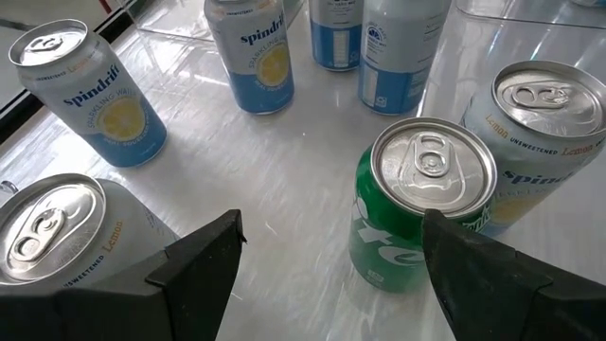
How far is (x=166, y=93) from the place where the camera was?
0.370 m

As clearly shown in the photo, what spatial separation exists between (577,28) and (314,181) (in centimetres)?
38.2

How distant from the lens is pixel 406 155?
14.4cm

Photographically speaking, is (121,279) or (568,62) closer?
(121,279)

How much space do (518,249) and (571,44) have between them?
285 mm

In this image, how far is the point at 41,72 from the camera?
21.2 cm

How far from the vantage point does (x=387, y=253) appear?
162 mm

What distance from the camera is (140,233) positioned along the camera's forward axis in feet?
0.529

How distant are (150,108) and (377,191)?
0.250 metres

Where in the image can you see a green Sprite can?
(421,203)

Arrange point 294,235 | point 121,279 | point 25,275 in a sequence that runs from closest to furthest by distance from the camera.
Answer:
point 121,279 < point 25,275 < point 294,235

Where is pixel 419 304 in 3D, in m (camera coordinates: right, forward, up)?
(0.084, 0.224, -0.096)

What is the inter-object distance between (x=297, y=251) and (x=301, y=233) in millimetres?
16

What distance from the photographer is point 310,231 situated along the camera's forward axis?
10.29 inches

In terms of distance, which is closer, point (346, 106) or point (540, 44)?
point (346, 106)

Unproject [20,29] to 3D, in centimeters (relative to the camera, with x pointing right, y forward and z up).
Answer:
(-209.9, 224.3, 105.8)

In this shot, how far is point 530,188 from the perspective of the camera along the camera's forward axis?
16.7 centimetres

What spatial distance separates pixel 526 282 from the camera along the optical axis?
0.061 meters
